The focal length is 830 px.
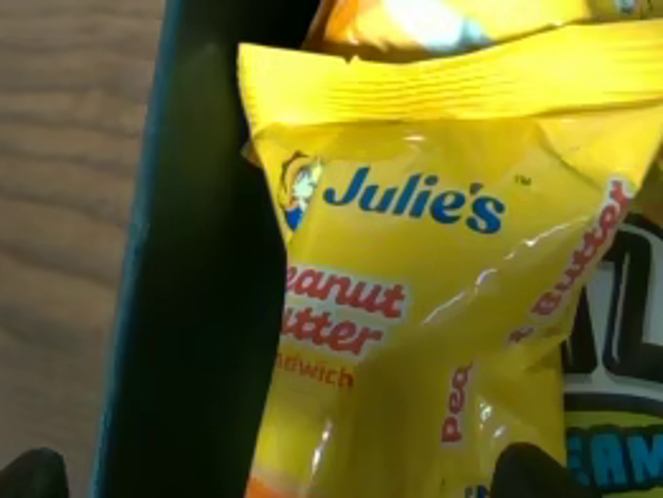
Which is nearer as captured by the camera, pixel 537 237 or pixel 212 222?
pixel 537 237

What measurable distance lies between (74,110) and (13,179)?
0.087ft

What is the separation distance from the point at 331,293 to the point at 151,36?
0.136 metres

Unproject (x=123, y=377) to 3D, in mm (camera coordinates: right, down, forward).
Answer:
(-27, 16, 105)

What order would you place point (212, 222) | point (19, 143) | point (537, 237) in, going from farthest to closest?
point (19, 143) > point (212, 222) > point (537, 237)

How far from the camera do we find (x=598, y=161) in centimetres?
10.1

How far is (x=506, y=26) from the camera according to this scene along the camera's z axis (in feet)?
0.361

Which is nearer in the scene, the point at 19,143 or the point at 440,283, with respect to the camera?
the point at 440,283

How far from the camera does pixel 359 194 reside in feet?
0.347

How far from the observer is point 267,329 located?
0.138 metres

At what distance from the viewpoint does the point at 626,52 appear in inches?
3.98

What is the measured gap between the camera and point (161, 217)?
0.362 ft

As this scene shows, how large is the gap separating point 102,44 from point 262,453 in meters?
0.152

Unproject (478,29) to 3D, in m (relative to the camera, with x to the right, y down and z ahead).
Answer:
(0.020, -0.030, 0.112)

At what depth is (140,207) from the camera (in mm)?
108

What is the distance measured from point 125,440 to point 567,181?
0.064 metres

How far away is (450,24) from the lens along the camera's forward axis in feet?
0.375

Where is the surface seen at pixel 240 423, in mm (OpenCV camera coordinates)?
(-15, 28, 133)

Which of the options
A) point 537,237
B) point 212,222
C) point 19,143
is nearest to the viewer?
point 537,237

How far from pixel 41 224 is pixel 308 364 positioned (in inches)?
5.48

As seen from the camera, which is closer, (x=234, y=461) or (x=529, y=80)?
(x=529, y=80)

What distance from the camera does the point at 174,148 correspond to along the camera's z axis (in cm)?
11.2

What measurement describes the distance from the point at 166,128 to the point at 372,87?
29mm
